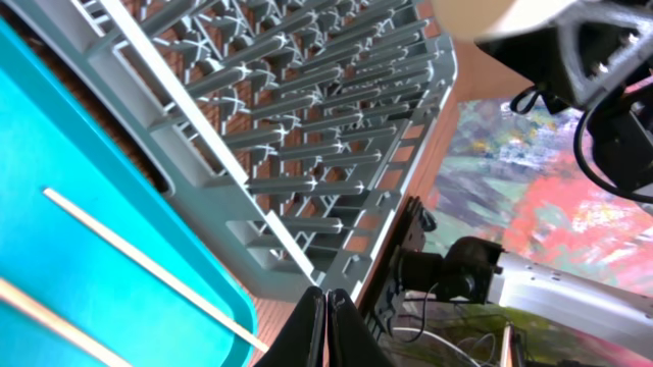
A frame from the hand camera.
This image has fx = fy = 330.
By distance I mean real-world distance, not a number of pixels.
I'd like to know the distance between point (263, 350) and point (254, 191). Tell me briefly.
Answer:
roughly 15 cm
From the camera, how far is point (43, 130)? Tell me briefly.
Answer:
21 cm or so.
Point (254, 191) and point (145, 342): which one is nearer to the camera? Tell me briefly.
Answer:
Point (145, 342) sits closer.
